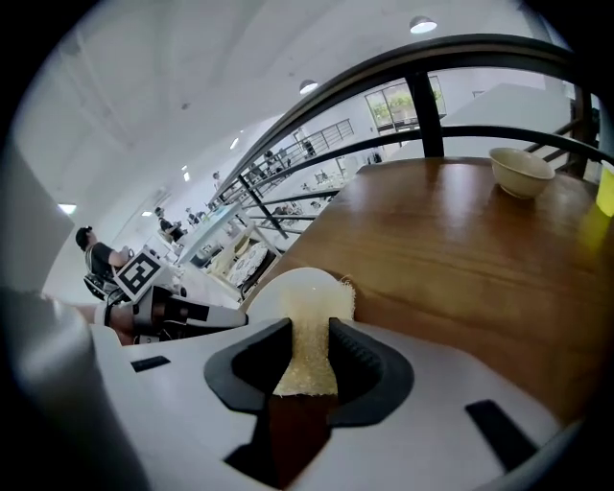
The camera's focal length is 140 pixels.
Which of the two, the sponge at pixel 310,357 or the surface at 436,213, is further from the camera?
The farther one is the surface at 436,213.

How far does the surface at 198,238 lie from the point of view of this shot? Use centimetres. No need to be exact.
It's roughly 121 centimetres from the lens.

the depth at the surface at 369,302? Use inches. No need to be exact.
Around 6 inches.

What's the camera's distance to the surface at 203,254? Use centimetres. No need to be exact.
It's about 181 centimetres away.

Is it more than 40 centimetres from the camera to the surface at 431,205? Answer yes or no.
no

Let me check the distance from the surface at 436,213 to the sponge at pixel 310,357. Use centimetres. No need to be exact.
Estimated: 24 centimetres.

